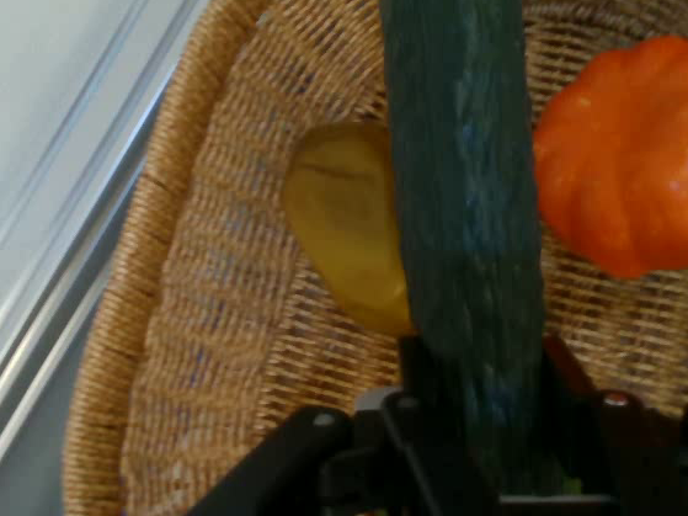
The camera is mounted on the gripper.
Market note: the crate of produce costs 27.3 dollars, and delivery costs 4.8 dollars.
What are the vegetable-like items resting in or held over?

They are in or above a tan woven wicker basket.

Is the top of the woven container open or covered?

Open

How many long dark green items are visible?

One

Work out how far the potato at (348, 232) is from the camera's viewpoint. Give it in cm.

27.7cm

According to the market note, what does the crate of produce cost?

27.3 dollars

